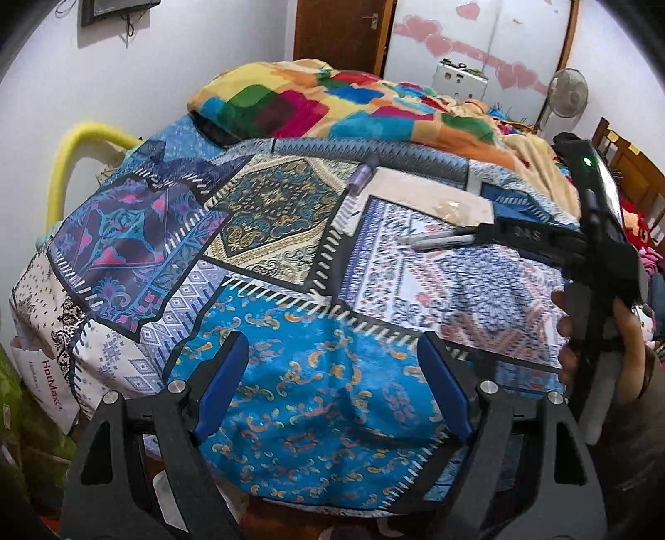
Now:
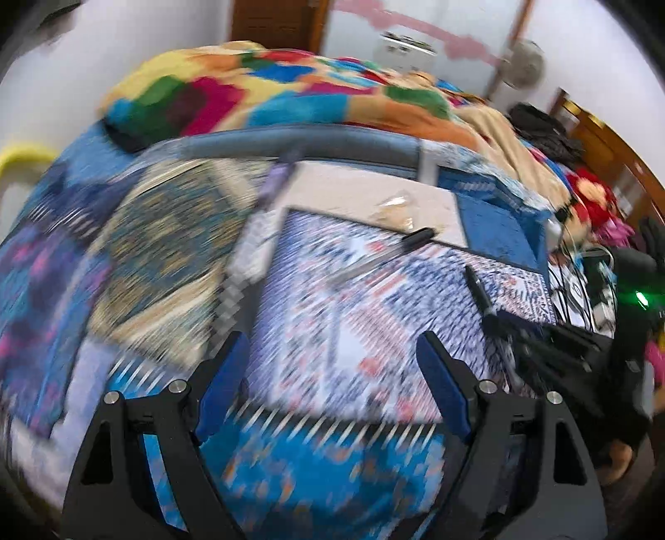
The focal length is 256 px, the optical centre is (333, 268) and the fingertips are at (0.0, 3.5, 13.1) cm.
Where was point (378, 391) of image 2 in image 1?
[427, 316]
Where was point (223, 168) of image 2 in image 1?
[317, 165]
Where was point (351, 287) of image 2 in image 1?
[412, 249]
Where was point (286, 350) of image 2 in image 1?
[368, 279]
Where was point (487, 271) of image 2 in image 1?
[512, 258]
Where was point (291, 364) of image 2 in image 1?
[370, 288]
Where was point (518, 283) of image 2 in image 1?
[538, 272]
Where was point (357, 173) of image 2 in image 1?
[419, 179]
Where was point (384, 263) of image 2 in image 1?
[436, 239]
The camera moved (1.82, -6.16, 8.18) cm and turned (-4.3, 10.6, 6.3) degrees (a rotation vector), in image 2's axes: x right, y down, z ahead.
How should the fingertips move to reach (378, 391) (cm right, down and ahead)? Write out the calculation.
Match in image 1: (427, 316)
Lens distortion: too large to triangulate
Depth by eye: about 15.2 cm
Right of the camera: about 2.9 cm
Down from the camera: about 8.1 cm
Offset = (right, down, depth) - fingertips = (2.9, 8.1, 15.2) - (0.0, 3.5, 13.1) = (2.9, 4.6, 2.1) cm
Between the fingers? no
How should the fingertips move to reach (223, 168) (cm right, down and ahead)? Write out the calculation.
Match in image 1: (317, 165)
Lens distortion: too large to triangulate
Depth by eye: about 25.4 cm
Right of the camera: about -12.3 cm
Down from the camera: about -11.2 cm
Offset = (right, down, depth) - fingertips = (-12.3, -11.2, 25.4) - (0.0, 3.5, 13.1) = (-12.3, -14.7, 12.3) cm
Between the fingers? no
